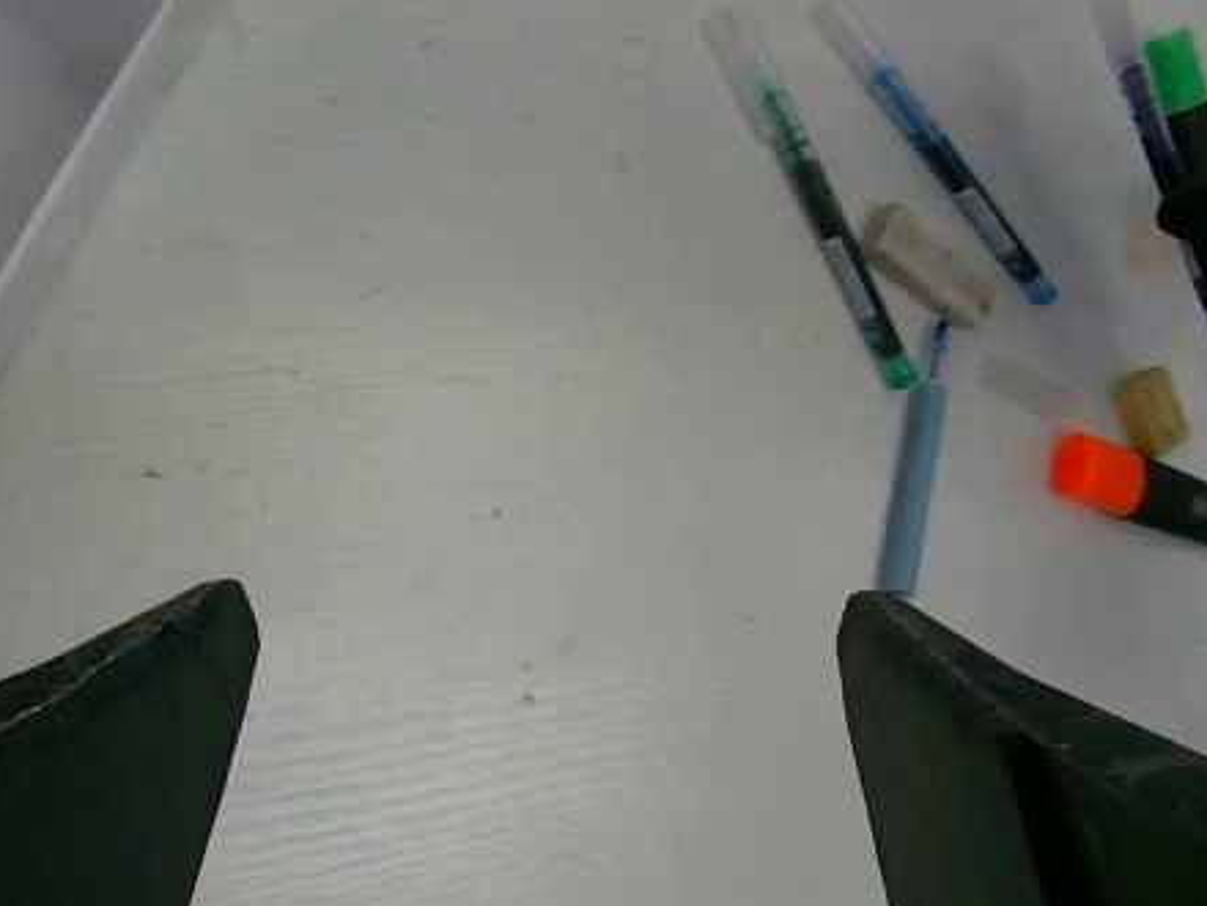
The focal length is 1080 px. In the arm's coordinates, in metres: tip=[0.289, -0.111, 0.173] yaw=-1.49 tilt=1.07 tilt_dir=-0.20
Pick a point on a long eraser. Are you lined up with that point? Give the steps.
Long eraser: at (934, 273)
Going straight down, the gripper lands at: (294, 613)
Error right in the image ≈ 0.215 m
Error up in the image ≈ 0.121 m
Image right, in the arm's axes = (cos(yaw), sin(yaw)) = (cos(-1.49), sin(-1.49)) = (0.081, -0.997)
Image up, in the arm's axes = (-sin(yaw), cos(yaw)) = (0.997, 0.081)
Move = error right * image right + error up * image up = 0.215 * (0.081, -0.997) + 0.121 * (0.997, 0.081) = (0.138, -0.205) m
New position = tip + move = (0.289, -0.111) + (0.138, -0.205) = (0.427, -0.316) m
Distance to move = sqrt(0.138^2 + (-0.205)^2) = 0.247 m
Lined up (within 0.02 m)? 0.247 >= 0.02, so no
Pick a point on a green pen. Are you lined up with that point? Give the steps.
Green pen: at (731, 28)
Going straight down, the gripper lands at: (294, 613)
Error right in the image ≈ 0.135 m
Error up in the image ≈ 0.196 m
Image right, in the arm's axes = (cos(yaw), sin(yaw)) = (cos(-1.49), sin(-1.49)) = (0.081, -0.997)
Image up, in the arm's axes = (-sin(yaw), cos(yaw)) = (0.997, 0.081)
Move = error right * image right + error up * image up = 0.135 * (0.081, -0.997) + 0.196 * (0.997, 0.081) = (0.206, -0.119) m
New position = tip + move = (0.289, -0.111) + (0.206, -0.119) = (0.495, -0.230) m
Distance to move = sqrt(0.206^2 + (-0.119)^2) = 0.238 m
Lined up (within 0.02 m)? 0.238 >= 0.02, so no
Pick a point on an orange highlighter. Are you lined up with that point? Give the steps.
Orange highlighter: at (1098, 473)
Going straight down, the gripper lands at: (294, 613)
Error right in the image ≈ 0.293 m
Error up in the image ≈ 0.055 m
Image right, in the arm's axes = (cos(yaw), sin(yaw)) = (cos(-1.49), sin(-1.49)) = (0.081, -0.997)
Image up, in the arm's axes = (-sin(yaw), cos(yaw)) = (0.997, 0.081)
Move = error right * image right + error up * image up = 0.293 * (0.081, -0.997) + 0.055 * (0.997, 0.081) = (0.079, -0.288) m
New position = tip + move = (0.289, -0.111) + (0.079, -0.288) = (0.368, -0.399) m
Distance to move = sqrt(0.079^2 + (-0.288)^2) = 0.299 m
Lined up (within 0.02 m)? 0.299 >= 0.02, so no
